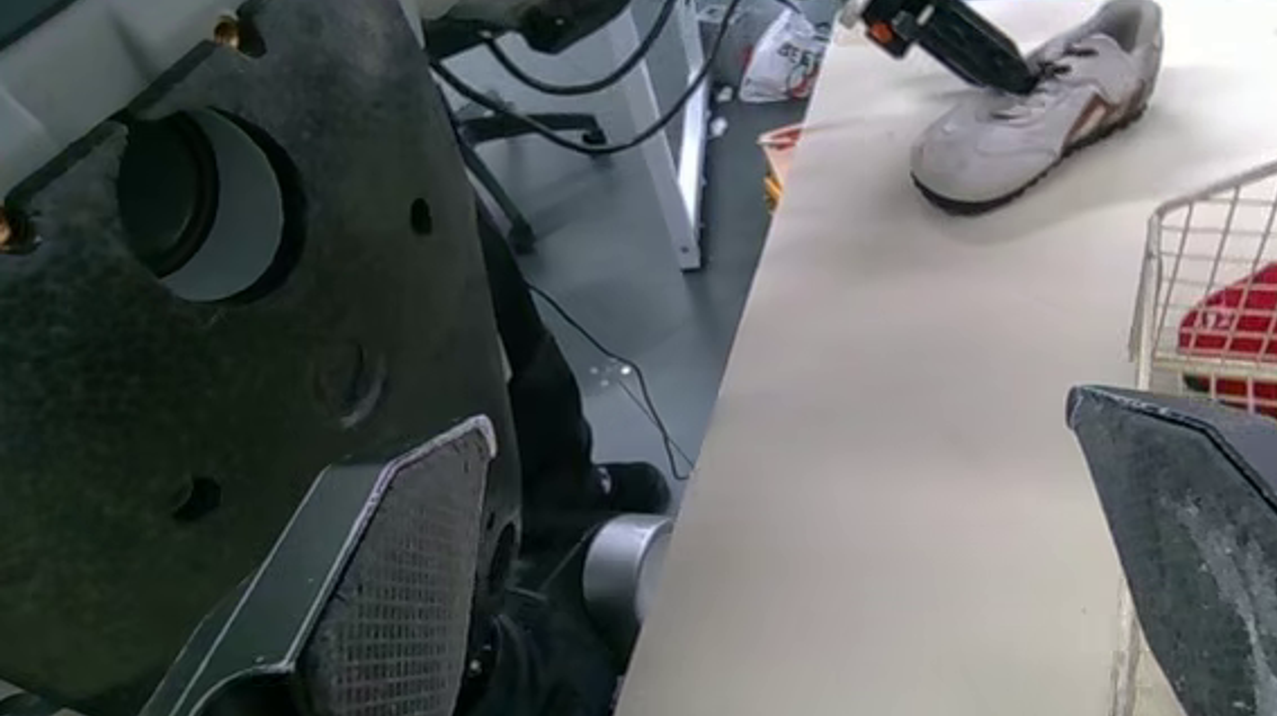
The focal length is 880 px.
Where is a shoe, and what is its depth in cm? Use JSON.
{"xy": [998, 140], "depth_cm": 47.0}
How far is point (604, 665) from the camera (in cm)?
41.6
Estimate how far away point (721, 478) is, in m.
0.41
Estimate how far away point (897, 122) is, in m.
0.56
